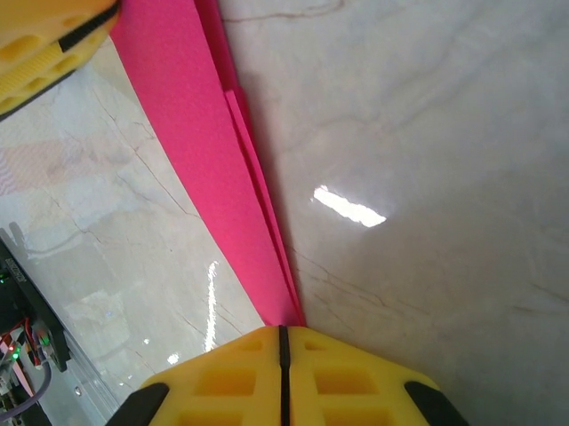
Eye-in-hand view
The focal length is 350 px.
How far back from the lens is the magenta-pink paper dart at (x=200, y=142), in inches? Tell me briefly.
The depth of the magenta-pink paper dart at (x=200, y=142) is 3.5 inches.
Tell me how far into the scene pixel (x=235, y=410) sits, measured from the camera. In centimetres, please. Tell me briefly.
Measured from the camera, pixel (x=235, y=410) is 5.7 centimetres away.
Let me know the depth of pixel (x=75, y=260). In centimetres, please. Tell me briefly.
The camera is separated from pixel (x=75, y=260) by 21.5 centimetres.
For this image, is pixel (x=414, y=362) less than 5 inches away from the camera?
yes
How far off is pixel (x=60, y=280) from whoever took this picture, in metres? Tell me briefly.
Pixel (x=60, y=280) appears at a camera distance of 0.260 metres.
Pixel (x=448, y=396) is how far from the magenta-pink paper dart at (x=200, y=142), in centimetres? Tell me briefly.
The distance of the magenta-pink paper dart at (x=200, y=142) from pixel (x=448, y=396) is about 7.8 centimetres.
